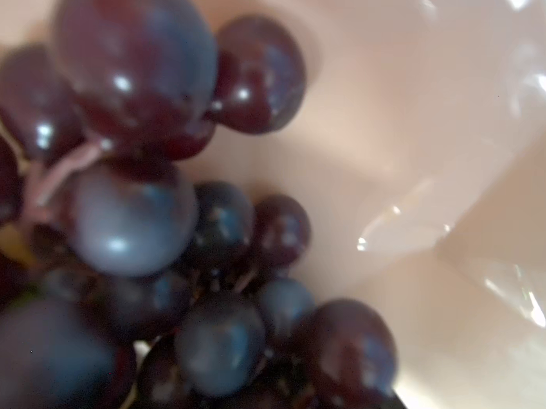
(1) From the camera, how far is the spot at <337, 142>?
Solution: Depth: 74 millimetres.
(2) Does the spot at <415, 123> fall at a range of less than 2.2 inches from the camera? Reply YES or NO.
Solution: NO.
